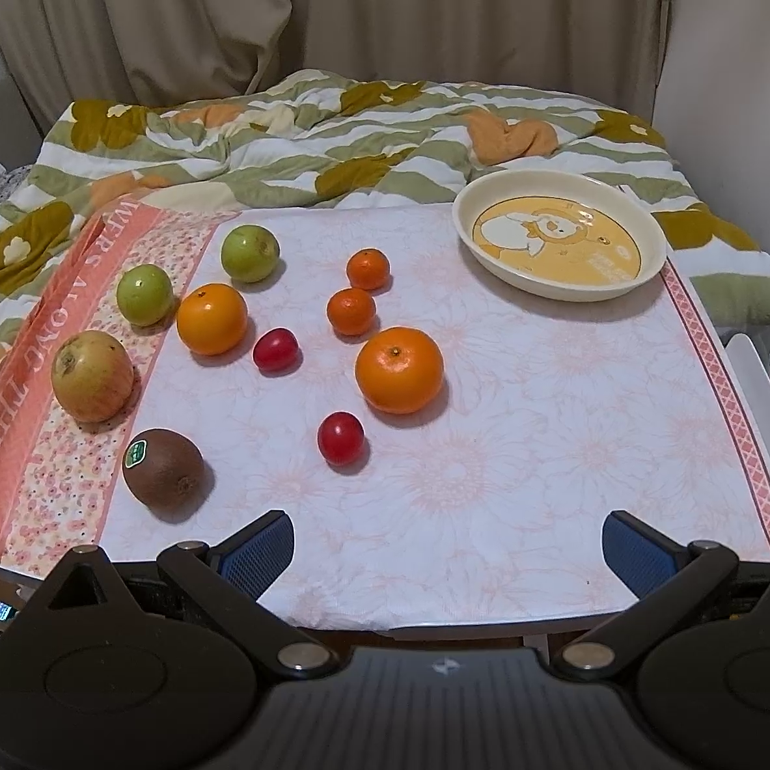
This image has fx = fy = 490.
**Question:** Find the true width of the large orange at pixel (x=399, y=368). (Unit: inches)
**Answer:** About 2.2 in

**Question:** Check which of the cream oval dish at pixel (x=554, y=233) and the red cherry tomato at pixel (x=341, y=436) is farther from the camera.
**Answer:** The cream oval dish

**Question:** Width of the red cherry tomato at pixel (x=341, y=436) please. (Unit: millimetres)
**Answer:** About 29 mm

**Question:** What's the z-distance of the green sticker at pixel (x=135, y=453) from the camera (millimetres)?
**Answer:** About 258 mm

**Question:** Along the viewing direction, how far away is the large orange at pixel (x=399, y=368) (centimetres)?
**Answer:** About 30.1 cm

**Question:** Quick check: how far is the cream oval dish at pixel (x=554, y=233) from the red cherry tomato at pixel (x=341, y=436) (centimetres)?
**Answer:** About 29.6 cm

